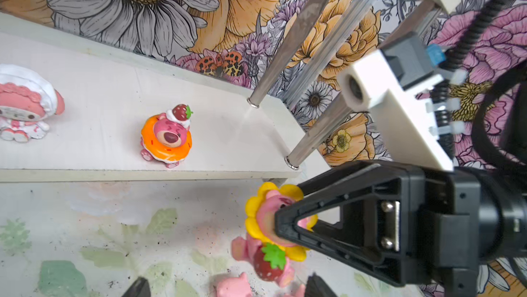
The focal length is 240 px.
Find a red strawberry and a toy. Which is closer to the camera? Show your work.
Red strawberry: pixel (271, 257), depth ~ 16.3 cm
Toy: pixel (20, 97), depth ~ 18.8 cm
Depths: 16.3 < 18.8
Closer to the camera: red strawberry
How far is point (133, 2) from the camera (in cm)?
51.2
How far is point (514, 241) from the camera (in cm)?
14.8
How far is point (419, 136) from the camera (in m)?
0.15
